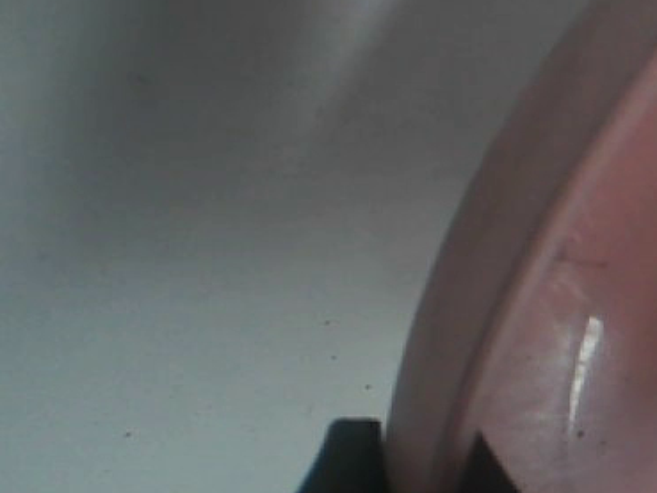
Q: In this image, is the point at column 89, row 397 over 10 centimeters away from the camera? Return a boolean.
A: True
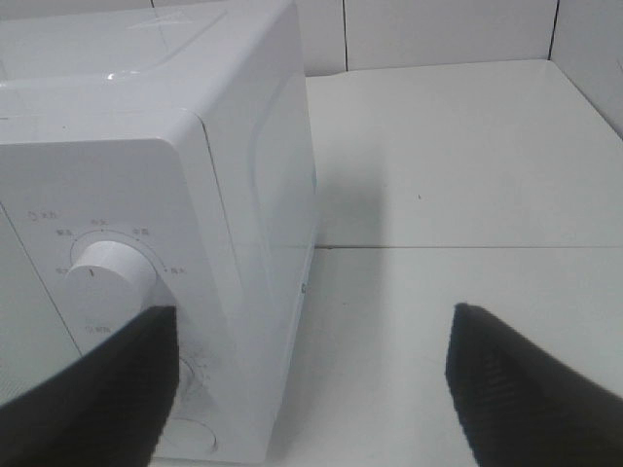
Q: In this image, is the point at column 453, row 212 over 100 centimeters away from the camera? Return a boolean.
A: False
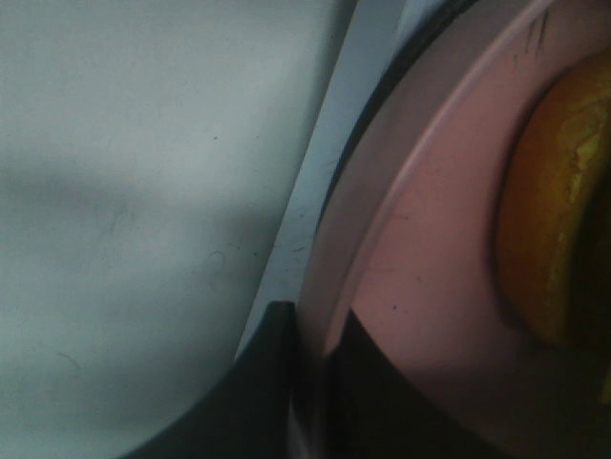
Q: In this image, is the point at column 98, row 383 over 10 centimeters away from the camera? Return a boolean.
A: True
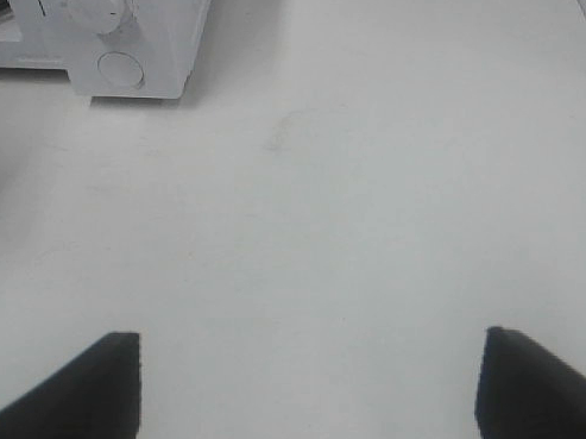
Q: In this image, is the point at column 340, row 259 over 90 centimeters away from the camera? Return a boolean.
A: False
